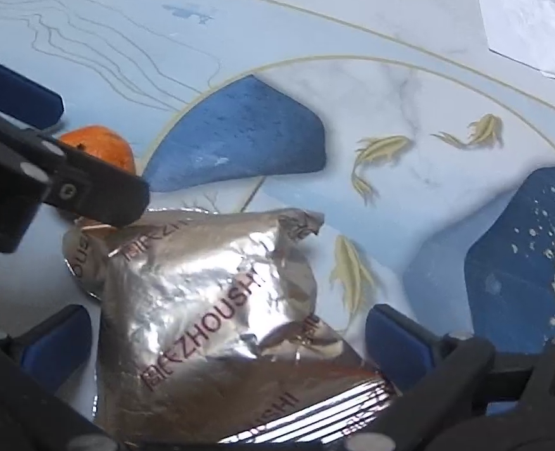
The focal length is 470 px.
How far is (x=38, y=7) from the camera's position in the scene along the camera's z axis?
0.27 metres

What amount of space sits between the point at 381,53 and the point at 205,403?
231 millimetres

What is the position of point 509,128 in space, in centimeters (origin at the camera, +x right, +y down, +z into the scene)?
(13.8, -5.5, 25.0)

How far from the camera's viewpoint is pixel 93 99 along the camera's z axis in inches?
8.76

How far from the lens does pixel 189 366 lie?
125 mm

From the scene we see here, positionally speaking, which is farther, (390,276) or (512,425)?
(390,276)

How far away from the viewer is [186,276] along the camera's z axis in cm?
12.9

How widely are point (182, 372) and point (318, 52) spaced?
0.21m

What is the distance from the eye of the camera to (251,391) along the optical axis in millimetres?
127

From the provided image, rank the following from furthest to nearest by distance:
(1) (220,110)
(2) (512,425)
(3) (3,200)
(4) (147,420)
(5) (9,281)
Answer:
(1) (220,110)
(5) (9,281)
(4) (147,420)
(3) (3,200)
(2) (512,425)

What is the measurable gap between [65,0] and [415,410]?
0.33 meters

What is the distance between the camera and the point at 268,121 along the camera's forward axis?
0.23 meters

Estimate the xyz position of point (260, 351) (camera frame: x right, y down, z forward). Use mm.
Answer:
(-4, 35, 128)

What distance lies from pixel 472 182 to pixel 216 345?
15.7 centimetres

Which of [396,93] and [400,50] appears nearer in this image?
[396,93]

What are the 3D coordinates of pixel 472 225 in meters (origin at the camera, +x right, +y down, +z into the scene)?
(0.090, 0.001, 0.205)

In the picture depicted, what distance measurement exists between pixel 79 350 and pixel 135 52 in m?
0.19

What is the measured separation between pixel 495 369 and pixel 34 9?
332mm

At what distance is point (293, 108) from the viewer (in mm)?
234

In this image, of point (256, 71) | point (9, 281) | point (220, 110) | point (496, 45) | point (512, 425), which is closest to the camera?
point (512, 425)

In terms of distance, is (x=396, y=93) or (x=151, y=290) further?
(x=396, y=93)

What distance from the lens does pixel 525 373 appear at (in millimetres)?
85

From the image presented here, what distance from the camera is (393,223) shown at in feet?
0.66
